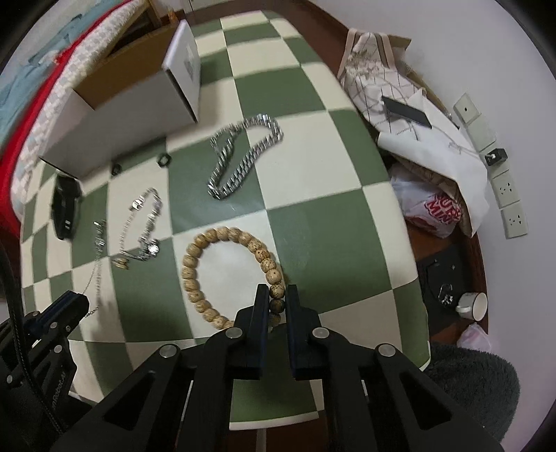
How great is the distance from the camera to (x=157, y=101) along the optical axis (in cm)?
13.0

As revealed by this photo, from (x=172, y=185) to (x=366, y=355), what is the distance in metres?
0.177

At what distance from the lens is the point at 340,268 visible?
0.477 ft

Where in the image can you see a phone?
(406, 111)

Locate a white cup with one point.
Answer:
[474,306]

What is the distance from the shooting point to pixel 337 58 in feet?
2.496

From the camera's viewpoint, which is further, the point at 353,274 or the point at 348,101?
the point at 348,101

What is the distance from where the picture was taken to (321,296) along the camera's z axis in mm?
143

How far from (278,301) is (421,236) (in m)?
0.637

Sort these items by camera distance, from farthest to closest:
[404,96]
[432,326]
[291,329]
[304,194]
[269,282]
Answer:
1. [432,326]
2. [404,96]
3. [304,194]
4. [269,282]
5. [291,329]

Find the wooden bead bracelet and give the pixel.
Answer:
[209, 264]

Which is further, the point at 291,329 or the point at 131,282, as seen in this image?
the point at 131,282

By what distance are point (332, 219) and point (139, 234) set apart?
0.158 metres

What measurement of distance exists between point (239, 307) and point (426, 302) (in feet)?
2.100

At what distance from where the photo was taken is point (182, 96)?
136mm

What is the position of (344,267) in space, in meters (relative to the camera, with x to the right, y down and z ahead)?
(0.048, 0.022, 0.146)

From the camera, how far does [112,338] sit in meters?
0.141

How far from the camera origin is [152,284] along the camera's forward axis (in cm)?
14.9

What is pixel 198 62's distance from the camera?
18.0 cm

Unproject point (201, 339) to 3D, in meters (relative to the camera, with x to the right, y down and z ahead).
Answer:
(-0.057, 0.078, 0.140)
